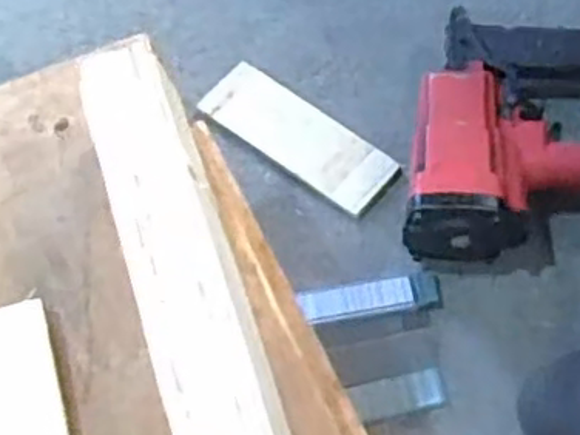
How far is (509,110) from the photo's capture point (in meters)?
0.754

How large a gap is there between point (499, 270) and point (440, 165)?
104 millimetres

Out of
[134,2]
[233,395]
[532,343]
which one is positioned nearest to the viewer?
[233,395]

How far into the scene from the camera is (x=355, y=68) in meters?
0.849

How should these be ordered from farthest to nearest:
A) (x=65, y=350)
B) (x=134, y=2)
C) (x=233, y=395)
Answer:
(x=134, y=2)
(x=65, y=350)
(x=233, y=395)

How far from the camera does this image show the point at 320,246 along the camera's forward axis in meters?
0.763

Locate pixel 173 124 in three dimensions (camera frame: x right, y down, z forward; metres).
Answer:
(-0.063, -0.052, 0.533)

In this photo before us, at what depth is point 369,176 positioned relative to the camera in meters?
0.788

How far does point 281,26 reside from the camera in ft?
2.880

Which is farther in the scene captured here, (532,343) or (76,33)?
(76,33)

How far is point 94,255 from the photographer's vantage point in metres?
0.577

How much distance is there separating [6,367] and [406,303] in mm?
297

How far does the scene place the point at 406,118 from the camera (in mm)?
822

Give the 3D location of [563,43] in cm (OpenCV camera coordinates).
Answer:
(23.8, -15.1, 79.0)

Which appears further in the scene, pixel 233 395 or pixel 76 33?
pixel 76 33

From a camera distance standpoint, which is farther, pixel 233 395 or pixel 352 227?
pixel 352 227

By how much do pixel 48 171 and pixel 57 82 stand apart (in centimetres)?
6.8

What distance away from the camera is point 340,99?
0.840 meters

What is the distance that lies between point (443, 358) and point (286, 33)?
34.6 centimetres

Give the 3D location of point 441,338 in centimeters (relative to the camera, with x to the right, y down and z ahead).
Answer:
(11.7, 9.3, 71.2)

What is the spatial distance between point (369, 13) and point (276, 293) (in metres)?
0.403

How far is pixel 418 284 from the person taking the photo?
72.7cm

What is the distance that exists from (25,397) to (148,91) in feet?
0.584
